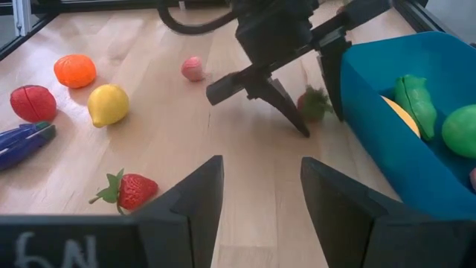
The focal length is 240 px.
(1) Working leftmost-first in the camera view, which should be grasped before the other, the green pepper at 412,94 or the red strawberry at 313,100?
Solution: the red strawberry
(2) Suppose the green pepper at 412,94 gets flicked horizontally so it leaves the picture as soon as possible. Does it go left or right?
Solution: right
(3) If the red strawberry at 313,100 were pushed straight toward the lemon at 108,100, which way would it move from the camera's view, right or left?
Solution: left
